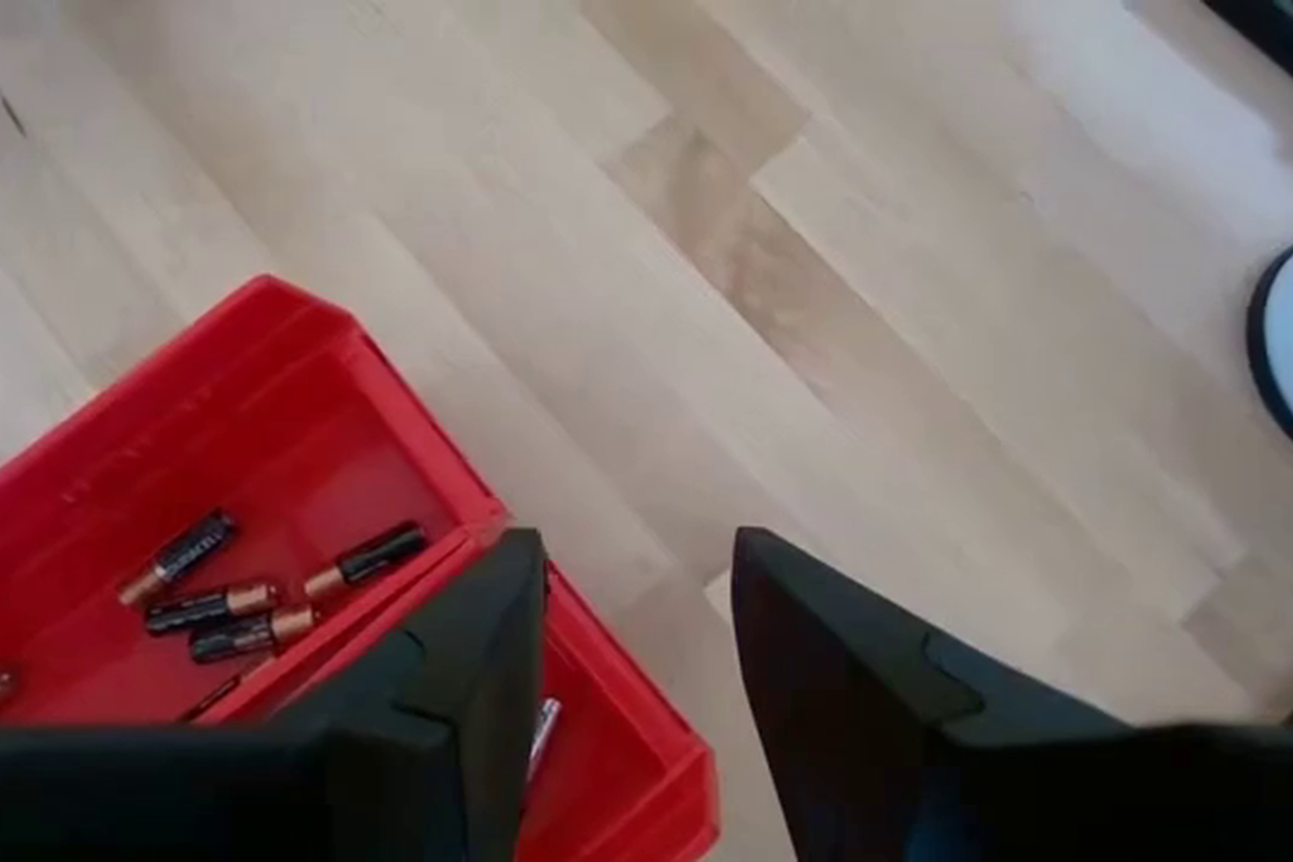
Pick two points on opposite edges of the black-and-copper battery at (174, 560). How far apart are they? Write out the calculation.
Actual size ≈ 5.1 cm
Edge pixels: (121, 600), (230, 519)
Size in pixels = √((230 - 121)² + (600 - 519)²) = 136 px
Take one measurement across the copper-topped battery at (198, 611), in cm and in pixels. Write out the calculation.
Actual size ≈ 5.1 cm
Edge pixels: (148, 624), (278, 591)
Size in pixels = √((278 - 148)² + (624 - 591)²) = 134 px
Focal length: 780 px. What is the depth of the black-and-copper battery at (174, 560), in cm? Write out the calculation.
Depth = focal length · actual size / size in pixels = 780 · 5.1 / 136 = 29.2 cm
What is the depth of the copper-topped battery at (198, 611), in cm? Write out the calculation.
Depth = focal length · actual size / size in pixels = 780 · 5.1 / 134 = 29.7 cm
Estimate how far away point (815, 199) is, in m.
0.357
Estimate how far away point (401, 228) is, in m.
0.350
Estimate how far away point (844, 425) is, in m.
0.333
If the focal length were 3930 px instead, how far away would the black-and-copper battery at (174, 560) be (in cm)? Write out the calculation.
Depth = focal length · actual size / size in pixels = 3930 · 5.1 / 136 = 147.4 cm
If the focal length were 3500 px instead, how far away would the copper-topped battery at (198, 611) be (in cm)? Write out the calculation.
Depth = focal length · actual size / size in pixels = 3500 · 5.1 / 134 = 133.2 cm
